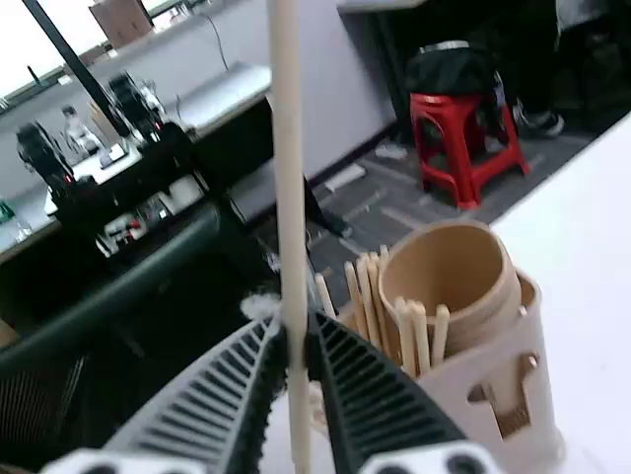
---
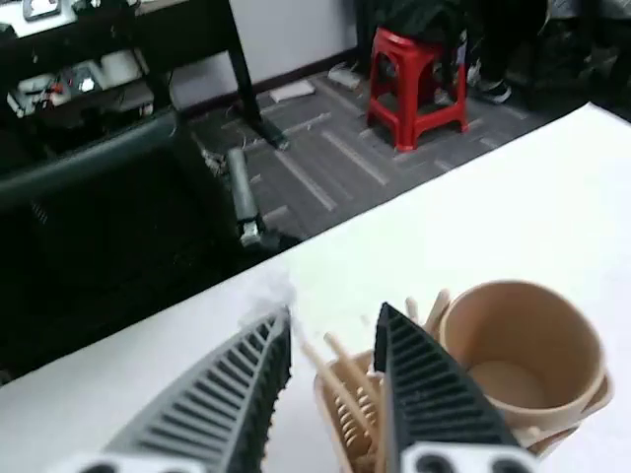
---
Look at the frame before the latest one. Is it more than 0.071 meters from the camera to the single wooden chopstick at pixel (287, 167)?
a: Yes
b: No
a
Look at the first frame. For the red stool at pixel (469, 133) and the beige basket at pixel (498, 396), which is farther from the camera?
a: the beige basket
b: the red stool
b
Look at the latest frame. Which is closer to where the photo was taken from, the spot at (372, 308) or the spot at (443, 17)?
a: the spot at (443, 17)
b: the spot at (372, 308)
b
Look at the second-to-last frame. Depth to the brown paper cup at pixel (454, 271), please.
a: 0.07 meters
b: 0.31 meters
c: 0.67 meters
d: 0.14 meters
b
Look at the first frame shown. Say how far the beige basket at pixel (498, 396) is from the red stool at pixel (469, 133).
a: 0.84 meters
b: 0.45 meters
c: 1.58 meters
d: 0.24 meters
c
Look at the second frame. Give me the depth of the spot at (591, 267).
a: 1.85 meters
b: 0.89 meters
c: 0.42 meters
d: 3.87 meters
c
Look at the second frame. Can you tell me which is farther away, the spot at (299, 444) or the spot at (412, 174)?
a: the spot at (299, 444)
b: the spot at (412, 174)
b
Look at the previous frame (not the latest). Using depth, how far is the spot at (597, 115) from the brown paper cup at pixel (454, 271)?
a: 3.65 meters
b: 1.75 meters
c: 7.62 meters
b
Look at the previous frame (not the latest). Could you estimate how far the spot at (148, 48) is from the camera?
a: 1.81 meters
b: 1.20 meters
a
